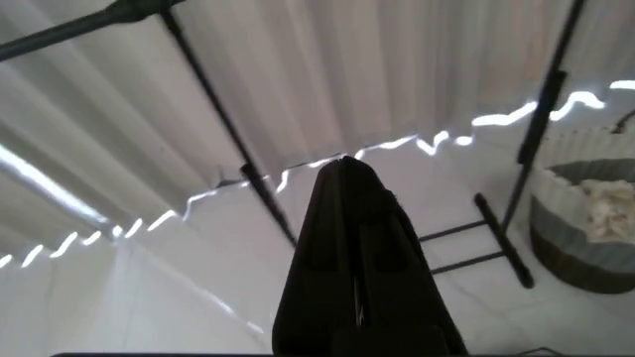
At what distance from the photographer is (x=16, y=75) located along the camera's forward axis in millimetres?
1026

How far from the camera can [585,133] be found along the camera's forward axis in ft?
3.034

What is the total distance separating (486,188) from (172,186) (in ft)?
4.844

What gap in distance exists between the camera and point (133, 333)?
1344mm

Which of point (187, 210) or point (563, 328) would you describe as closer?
point (563, 328)

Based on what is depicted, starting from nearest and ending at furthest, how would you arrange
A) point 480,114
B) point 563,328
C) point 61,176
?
point 563,328 < point 61,176 < point 480,114

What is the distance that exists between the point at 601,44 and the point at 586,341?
3.722 ft

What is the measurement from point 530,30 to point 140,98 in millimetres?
1533

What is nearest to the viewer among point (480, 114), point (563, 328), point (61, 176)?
point (563, 328)

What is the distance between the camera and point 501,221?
1273mm

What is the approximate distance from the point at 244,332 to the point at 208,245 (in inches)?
18.27

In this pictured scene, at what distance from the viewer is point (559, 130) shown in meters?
1.461

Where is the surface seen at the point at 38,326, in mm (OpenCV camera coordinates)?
(-1290, 687, 1474)

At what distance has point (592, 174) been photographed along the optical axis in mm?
1046

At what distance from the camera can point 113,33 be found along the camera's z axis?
1032mm

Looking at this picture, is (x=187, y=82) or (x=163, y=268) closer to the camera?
(x=187, y=82)

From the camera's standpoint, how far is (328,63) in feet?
4.024

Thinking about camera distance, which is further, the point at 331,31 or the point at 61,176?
the point at 61,176

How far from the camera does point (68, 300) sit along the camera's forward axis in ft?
4.992

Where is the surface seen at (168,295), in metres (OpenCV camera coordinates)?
(-0.658, 0.517, 1.420)

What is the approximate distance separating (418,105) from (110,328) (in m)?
1.684

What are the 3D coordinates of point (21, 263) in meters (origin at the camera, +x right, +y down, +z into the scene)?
(-1.608, 0.461, 1.732)

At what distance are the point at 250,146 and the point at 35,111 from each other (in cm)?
77.7
